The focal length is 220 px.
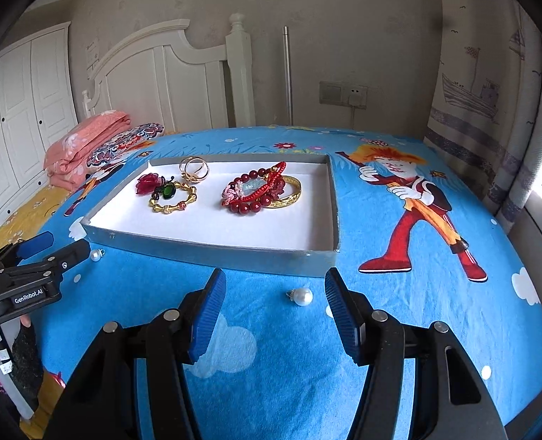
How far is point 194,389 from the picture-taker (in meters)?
0.101

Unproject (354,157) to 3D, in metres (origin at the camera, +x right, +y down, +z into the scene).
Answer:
(0.143, -0.106, 0.342)

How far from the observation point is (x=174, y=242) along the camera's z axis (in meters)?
0.165

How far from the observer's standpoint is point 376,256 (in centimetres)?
17.7

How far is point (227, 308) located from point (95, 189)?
1.326 ft

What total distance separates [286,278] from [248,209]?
0.086 m

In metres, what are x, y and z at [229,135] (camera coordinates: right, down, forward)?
(-0.095, -0.193, 0.466)

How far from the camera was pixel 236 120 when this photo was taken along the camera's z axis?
31.83 inches

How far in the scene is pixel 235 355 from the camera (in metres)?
0.121

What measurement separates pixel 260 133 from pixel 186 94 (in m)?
0.640

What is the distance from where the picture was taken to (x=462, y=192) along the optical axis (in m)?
0.251

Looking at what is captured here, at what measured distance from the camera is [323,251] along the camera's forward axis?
0.475 ft

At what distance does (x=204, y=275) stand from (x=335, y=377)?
0.423 ft

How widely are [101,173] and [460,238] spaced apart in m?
0.665

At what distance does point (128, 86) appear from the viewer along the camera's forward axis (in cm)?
88.2

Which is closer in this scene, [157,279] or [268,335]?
[268,335]

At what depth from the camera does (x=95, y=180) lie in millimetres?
369

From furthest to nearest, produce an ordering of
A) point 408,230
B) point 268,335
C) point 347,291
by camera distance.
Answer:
point 408,230 → point 268,335 → point 347,291

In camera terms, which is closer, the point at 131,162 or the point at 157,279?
the point at 157,279

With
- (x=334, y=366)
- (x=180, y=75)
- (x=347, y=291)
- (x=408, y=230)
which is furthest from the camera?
(x=180, y=75)

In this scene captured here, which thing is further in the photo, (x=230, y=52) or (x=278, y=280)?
(x=230, y=52)

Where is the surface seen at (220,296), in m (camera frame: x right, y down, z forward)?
(-0.027, 0.040, 0.107)

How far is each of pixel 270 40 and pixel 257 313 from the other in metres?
0.875
